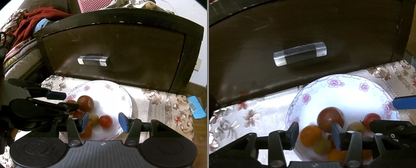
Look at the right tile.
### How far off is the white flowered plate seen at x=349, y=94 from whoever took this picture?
0.240 m

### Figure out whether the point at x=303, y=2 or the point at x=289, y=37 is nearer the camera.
the point at x=303, y=2

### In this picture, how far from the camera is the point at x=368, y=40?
0.240 m

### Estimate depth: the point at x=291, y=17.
0.183 m

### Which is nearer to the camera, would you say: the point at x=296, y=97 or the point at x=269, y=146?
the point at x=269, y=146

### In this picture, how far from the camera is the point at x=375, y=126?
0.139 m

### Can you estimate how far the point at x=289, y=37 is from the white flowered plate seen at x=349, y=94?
0.148 m

